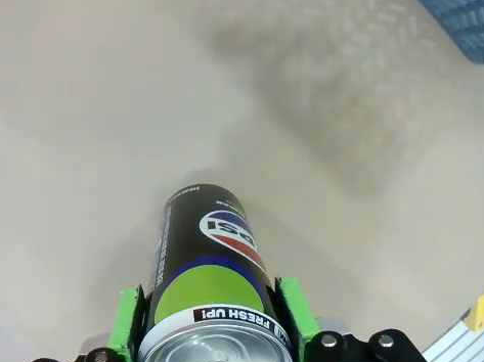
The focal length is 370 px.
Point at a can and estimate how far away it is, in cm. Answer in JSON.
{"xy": [214, 357], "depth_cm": 11.2}
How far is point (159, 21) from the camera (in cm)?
24.4
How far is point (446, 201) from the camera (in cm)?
24.9
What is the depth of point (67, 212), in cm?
28.3
